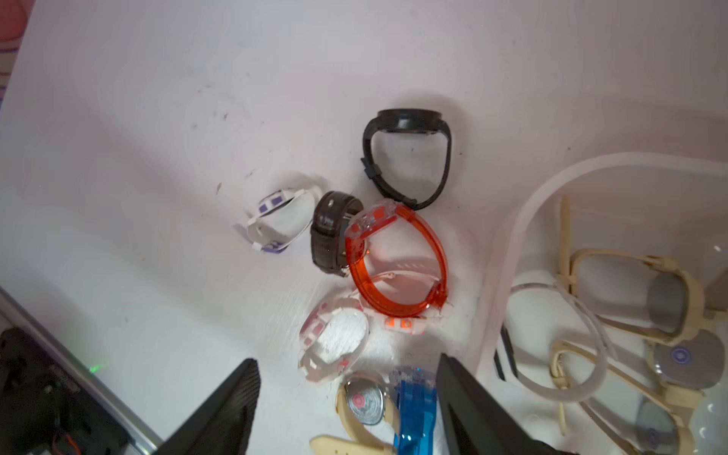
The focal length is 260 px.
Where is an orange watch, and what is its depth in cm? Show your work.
Position in the image: (375, 218)
Endpoints: (378, 202), (414, 315)
Apparent size = sqrt((414 - 378)**2 + (315 - 202)**2) = 119 px
Actual size ~ 7.7 cm
Depth = focal length * actual size / apparent size = 260 * 7.7 / 119 = 16.8 cm
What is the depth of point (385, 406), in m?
0.196
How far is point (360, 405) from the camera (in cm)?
20.0
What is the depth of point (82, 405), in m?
0.257
